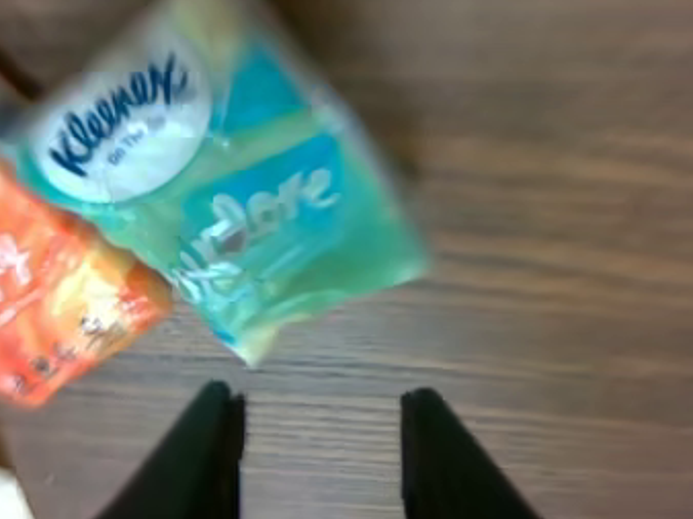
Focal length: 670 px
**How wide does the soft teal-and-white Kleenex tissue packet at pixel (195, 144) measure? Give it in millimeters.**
65 mm.

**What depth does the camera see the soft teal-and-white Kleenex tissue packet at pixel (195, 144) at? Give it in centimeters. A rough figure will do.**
12 cm.

